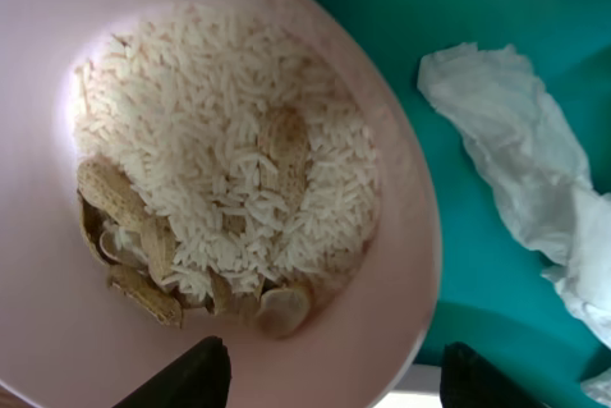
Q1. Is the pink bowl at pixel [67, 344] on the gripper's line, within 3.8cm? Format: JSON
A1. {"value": false}

